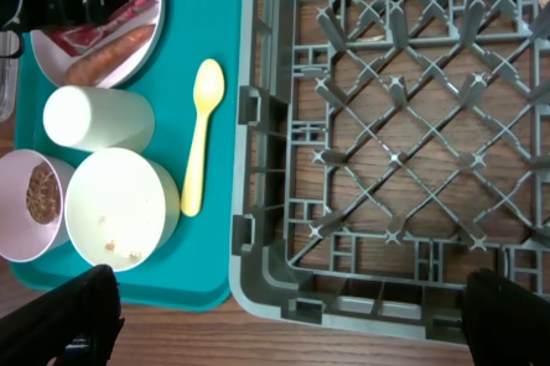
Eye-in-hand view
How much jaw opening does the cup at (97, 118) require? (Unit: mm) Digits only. 58
